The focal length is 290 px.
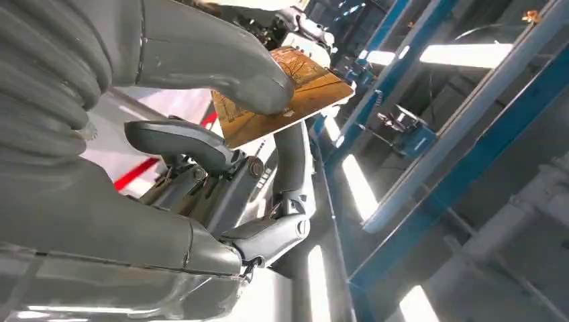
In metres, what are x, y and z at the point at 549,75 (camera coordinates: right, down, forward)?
(1.589, -0.527, 1.726)

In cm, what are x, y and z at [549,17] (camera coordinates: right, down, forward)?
(176.8, -97.7, 192.7)

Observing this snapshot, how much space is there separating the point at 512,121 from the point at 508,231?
70.4cm

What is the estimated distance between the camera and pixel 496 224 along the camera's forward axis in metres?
1.841

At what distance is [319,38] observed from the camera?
217.8 centimetres

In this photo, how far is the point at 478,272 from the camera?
74.43 inches

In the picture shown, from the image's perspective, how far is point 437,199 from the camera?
6.856ft

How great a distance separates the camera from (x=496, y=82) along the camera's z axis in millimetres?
2109

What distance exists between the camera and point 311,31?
7.081 feet

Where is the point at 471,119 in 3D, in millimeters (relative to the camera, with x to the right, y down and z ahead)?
(1432, -335, 2215)

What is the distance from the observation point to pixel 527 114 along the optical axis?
1812 mm

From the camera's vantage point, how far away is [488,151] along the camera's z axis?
75.91 inches

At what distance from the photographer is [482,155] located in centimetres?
194.3
